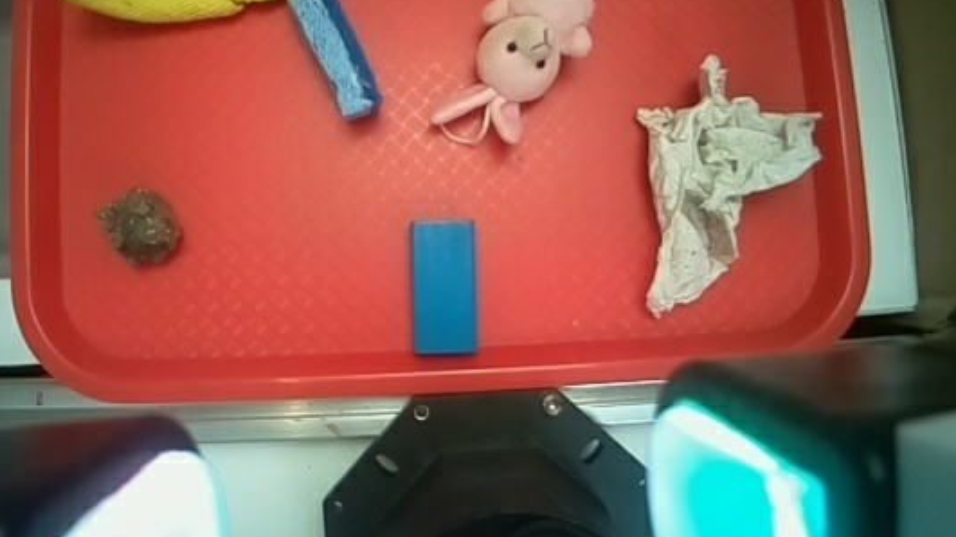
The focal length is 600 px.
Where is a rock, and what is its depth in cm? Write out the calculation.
Location: (139, 224)
Edge pixels: (122, 197), (165, 261)
Apparent size = sqrt((165 - 122)^2 + (261 - 197)^2) = 77 px
Actual size ≈ 3.6 cm
Depth = focal length * actual size / apparent size = 600 * 3.6 / 77 = 28.1 cm
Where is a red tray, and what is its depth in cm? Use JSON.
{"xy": [434, 359], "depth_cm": 27.2}
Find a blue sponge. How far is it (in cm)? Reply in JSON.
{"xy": [333, 47], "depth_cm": 26.4}
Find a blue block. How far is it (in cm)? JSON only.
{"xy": [441, 287], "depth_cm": 26.8}
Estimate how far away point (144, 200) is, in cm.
27.2
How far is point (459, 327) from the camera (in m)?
0.267
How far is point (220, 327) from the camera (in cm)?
27.8
